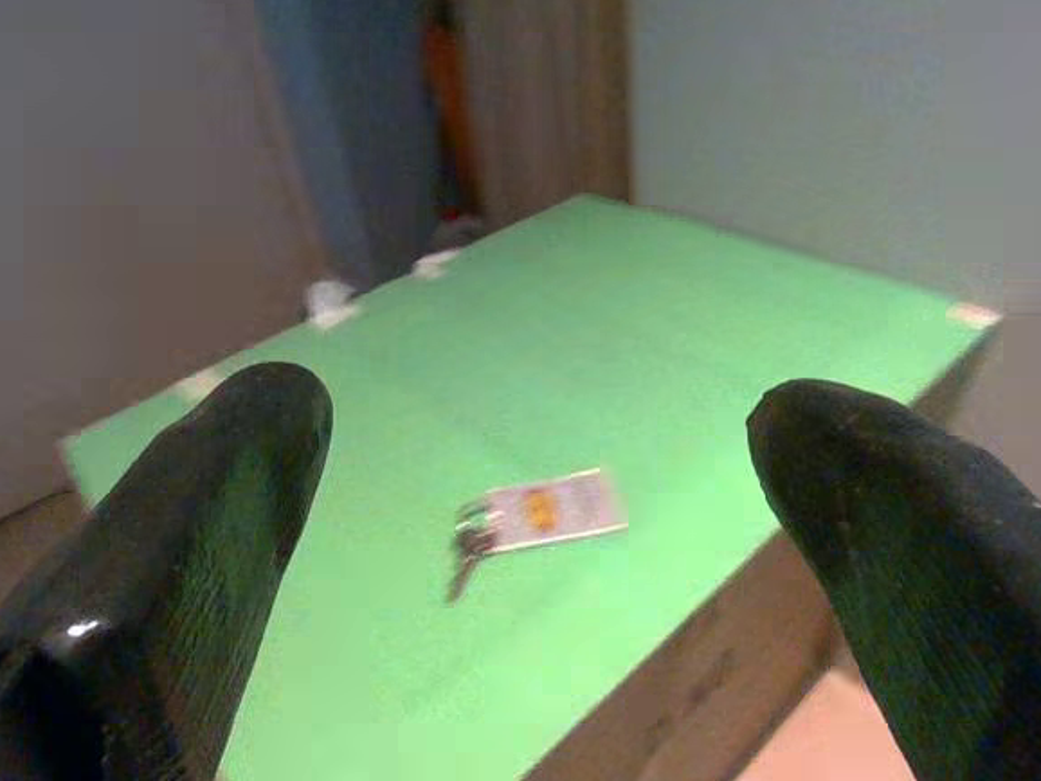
Tell me the actual length of the tag at (575, 506). (in centimetres) -> 8.5 centimeters
Give me the depth of the tag at (575, 506). (in centimetres) -> 47.2 centimeters
